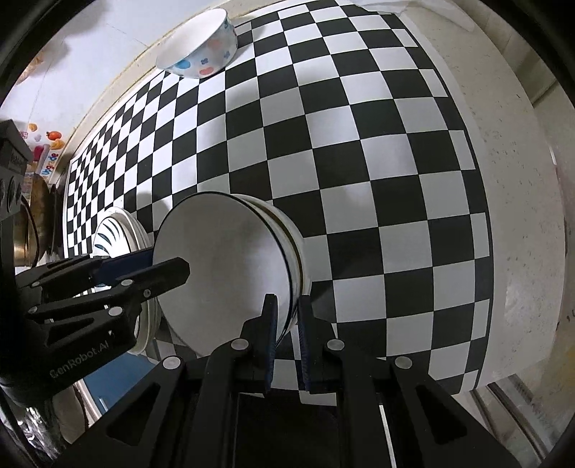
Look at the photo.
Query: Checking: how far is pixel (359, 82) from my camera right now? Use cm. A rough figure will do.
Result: 17 cm.
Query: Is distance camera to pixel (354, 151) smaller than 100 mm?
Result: No.
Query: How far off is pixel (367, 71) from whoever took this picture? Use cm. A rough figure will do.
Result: 16 cm.
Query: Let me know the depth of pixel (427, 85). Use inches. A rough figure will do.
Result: 6 in.
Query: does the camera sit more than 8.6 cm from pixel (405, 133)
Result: Yes.
